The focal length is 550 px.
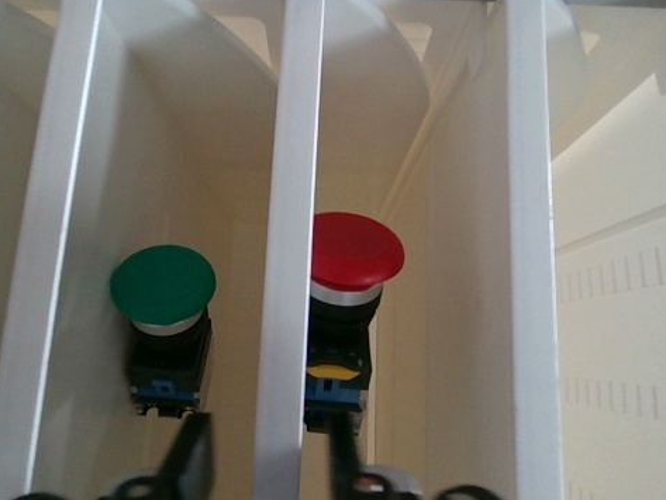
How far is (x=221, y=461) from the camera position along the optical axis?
284mm

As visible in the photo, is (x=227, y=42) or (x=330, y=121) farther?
(x=330, y=121)

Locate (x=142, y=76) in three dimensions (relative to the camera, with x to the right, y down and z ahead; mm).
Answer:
(-70, -64, 196)

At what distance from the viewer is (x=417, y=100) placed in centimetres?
23.1

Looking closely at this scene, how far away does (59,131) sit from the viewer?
150 millimetres

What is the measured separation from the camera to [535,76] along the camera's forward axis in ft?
0.527

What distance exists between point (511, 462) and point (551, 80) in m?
0.140

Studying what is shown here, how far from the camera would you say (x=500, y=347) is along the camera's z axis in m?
0.154

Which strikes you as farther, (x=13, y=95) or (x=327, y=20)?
(x=13, y=95)

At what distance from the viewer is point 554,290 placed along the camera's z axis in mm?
148

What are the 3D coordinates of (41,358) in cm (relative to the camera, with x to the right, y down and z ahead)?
(-7.7, 2.9, 14.0)

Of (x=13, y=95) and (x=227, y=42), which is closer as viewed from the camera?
(x=227, y=42)

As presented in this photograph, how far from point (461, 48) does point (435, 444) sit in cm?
15.2

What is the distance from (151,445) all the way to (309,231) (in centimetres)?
15.7

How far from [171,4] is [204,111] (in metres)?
0.065

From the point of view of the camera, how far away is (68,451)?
0.161 metres

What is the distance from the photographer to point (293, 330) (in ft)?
0.473

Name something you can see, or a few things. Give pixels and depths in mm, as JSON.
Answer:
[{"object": "green-capped button", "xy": [164, 283], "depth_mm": 199}, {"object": "red button", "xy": [354, 252], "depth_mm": 177}]
